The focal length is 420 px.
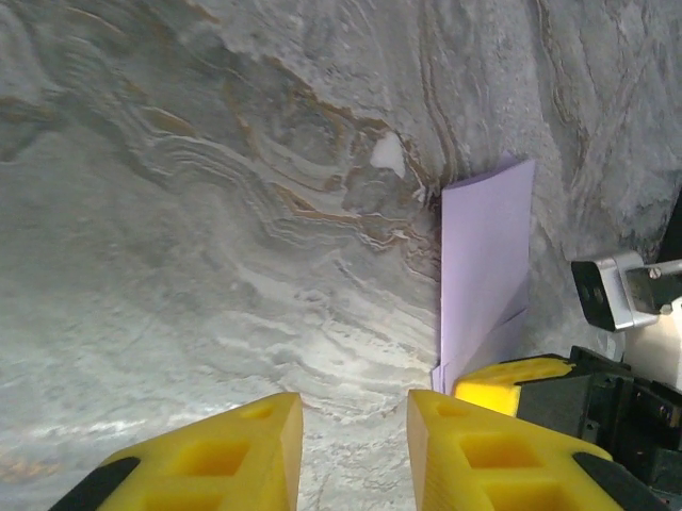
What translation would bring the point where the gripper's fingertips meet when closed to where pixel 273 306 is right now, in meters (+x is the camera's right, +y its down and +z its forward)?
(-0.029, -0.016, 0.067)

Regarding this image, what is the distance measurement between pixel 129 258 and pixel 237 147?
5.0cm

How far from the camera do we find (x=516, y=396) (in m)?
0.217

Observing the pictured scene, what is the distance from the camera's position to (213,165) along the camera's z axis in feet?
0.451

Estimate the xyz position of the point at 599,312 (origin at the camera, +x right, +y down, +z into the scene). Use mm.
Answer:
(145, 32, 237)

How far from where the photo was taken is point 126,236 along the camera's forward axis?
0.124 m

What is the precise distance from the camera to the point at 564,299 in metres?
0.327

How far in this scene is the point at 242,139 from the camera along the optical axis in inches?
5.60

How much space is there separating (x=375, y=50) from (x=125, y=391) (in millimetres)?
158

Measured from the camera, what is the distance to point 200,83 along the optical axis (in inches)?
5.15

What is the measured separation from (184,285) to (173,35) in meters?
0.077

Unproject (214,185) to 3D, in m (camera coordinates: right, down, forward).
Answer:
(-0.044, -0.023, 0.139)

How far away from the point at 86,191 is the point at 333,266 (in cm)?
9.3

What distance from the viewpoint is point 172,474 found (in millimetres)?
60

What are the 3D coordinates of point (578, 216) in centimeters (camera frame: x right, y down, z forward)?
(17.9, -3.0, 32.0)

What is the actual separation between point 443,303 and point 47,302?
17.2 cm

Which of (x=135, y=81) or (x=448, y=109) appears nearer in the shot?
(x=135, y=81)

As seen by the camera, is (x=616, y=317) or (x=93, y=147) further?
(x=616, y=317)

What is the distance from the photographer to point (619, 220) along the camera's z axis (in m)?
0.377

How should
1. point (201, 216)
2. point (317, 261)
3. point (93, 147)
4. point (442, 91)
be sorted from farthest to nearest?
point (442, 91) > point (317, 261) > point (201, 216) > point (93, 147)

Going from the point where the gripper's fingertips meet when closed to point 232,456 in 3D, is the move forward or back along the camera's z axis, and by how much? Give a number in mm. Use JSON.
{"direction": "back", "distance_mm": 22}

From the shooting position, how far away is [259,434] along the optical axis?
0.232ft

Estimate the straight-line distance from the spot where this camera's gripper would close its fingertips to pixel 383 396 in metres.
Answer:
0.122

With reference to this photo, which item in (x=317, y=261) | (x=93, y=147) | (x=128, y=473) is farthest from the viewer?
(x=317, y=261)

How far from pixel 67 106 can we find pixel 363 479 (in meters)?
0.200

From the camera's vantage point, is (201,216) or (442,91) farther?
(442,91)

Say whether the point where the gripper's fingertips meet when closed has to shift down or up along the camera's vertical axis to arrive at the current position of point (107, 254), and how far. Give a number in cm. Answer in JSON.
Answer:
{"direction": "up", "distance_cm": 3.5}
